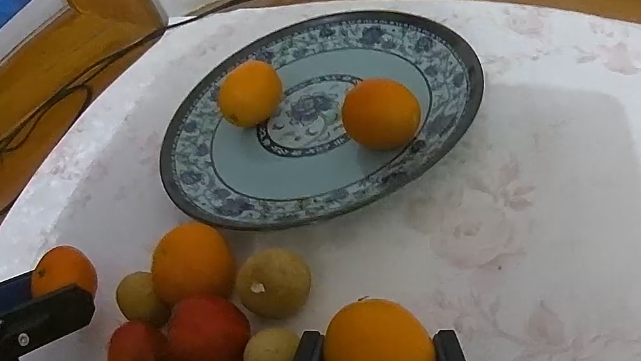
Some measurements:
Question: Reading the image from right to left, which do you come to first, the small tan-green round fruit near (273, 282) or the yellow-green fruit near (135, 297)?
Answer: The small tan-green round fruit

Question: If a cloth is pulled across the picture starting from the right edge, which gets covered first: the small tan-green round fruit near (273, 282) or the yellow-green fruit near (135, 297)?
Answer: The small tan-green round fruit

